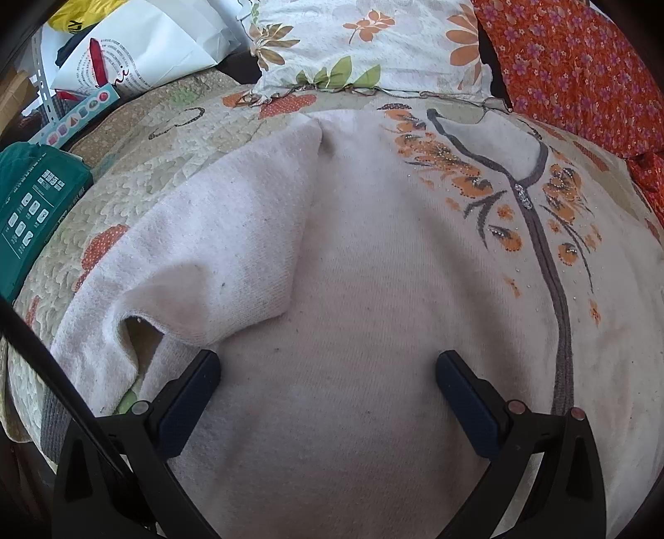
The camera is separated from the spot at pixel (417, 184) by 7.0in.
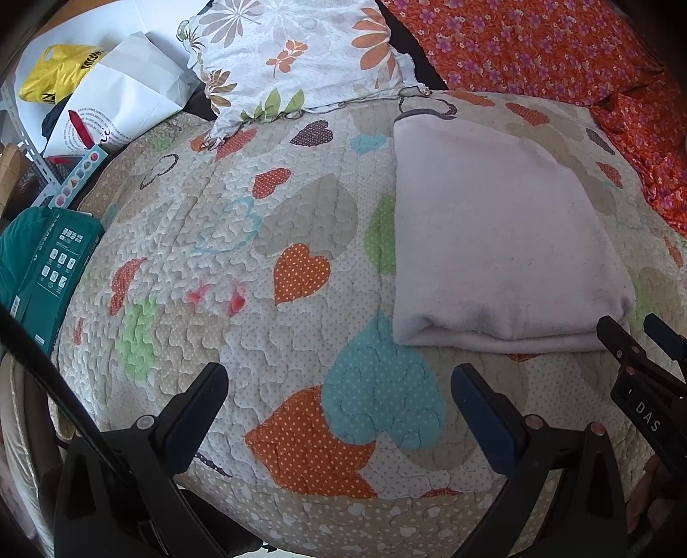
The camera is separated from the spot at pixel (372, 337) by 7.2in.
